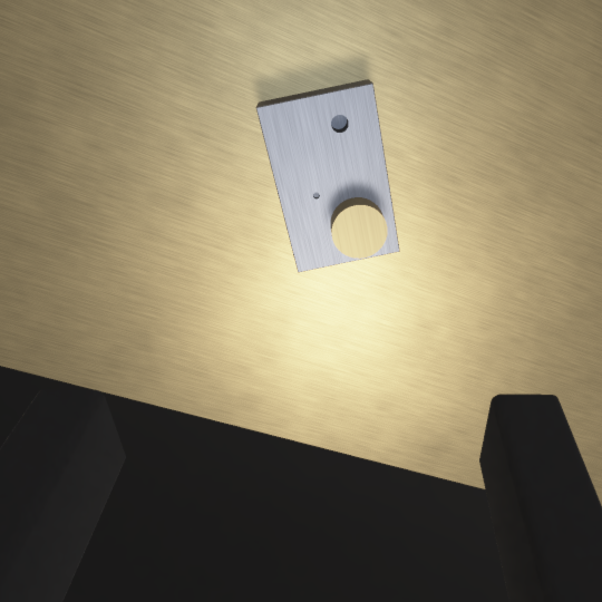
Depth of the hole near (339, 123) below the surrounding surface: 0.5 inches
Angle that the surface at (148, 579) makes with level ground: 90 deg
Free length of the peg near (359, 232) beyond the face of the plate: 0.6 inches
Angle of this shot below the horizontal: 64 deg
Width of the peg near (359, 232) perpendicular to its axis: 1.3 inches
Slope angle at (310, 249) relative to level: 0 deg
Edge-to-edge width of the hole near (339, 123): 0.4 inches
